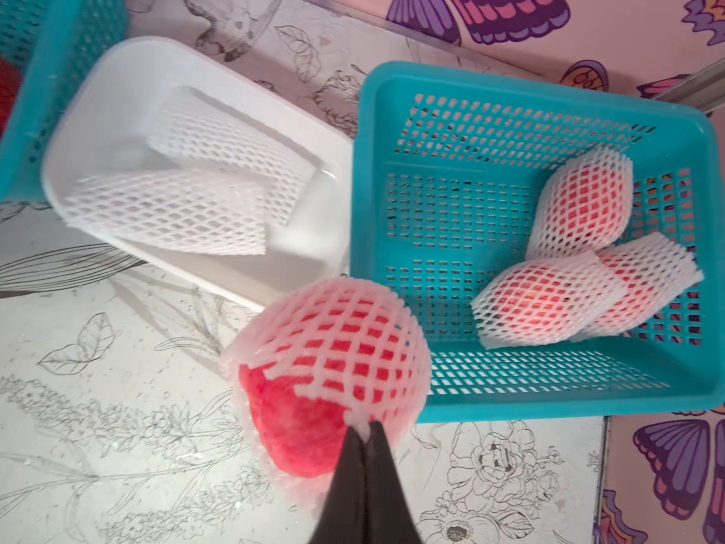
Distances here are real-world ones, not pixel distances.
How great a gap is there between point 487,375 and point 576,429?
180 mm

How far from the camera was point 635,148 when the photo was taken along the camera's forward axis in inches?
12.68

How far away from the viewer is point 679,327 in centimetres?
30.9

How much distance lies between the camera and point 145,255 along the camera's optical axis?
0.241 m

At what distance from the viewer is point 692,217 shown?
300mm

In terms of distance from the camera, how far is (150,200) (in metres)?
0.237

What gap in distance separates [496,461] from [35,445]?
45.2 centimetres

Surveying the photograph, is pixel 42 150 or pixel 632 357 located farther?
pixel 632 357

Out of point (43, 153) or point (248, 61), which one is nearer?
point (43, 153)

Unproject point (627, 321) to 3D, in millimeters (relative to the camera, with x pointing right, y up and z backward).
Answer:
(261, -45, -301)

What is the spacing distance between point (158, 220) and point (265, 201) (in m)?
0.087

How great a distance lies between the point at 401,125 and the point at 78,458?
16.29 inches

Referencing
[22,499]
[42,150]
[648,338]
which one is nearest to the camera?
[42,150]

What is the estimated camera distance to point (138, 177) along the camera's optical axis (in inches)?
9.43

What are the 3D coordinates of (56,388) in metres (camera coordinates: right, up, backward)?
(-0.280, -0.099, -0.281)

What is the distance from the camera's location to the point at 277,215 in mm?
300

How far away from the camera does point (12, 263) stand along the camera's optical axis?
0.281m
